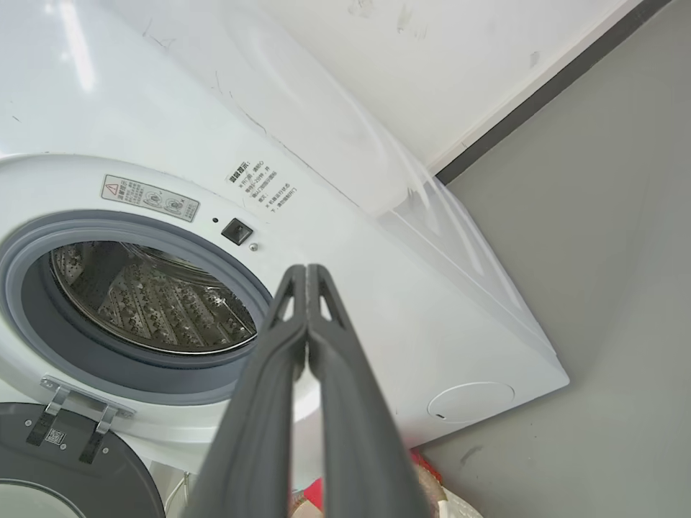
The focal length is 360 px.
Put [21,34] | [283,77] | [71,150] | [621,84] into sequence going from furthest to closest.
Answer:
1. [621,84]
2. [283,77]
3. [71,150]
4. [21,34]

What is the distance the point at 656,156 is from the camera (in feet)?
1.97

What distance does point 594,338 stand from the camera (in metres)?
0.53

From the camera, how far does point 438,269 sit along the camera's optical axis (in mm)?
357

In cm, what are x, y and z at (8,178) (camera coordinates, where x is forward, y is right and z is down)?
(26.7, -29.0, -7.0)

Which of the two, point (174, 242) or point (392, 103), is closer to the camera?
point (174, 242)

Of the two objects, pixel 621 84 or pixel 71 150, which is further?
pixel 621 84

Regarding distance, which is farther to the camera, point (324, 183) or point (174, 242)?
point (174, 242)

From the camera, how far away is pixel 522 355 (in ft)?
1.47

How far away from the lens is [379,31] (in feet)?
2.42

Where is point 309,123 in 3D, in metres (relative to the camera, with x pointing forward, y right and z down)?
(0.349, -0.036, -0.135)

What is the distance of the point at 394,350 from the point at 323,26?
0.67m

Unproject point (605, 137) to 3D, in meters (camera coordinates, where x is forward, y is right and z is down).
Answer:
(0.692, 0.473, -0.222)

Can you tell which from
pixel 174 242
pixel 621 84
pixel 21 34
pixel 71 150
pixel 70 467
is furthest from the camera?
pixel 621 84

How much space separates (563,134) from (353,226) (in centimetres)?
67.6

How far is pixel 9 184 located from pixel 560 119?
94.3 cm

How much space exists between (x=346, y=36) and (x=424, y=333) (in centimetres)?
64.5

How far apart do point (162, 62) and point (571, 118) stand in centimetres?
82.6

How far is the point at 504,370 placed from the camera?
46.5cm

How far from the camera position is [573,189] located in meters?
0.69

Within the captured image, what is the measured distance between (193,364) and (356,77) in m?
0.68

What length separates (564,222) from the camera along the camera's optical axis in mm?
665

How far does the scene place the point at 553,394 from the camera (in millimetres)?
527
